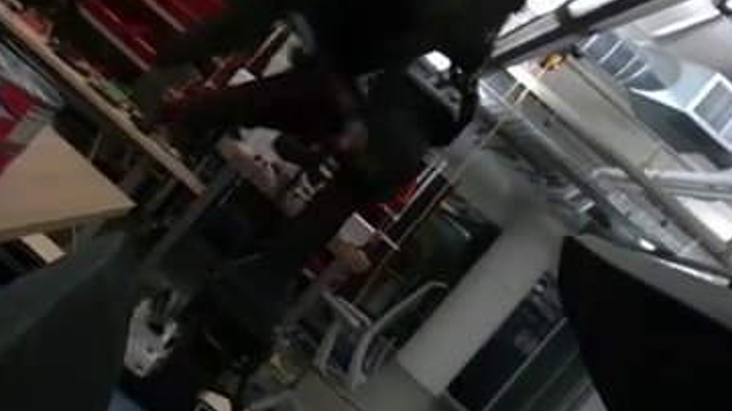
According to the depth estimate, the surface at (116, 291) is 10 centimeters from the camera.
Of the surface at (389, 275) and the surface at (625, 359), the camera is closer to the surface at (625, 359).
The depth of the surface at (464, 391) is 477 centimeters.
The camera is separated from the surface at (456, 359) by 470 centimeters.
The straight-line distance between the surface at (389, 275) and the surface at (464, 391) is 102 centimeters.
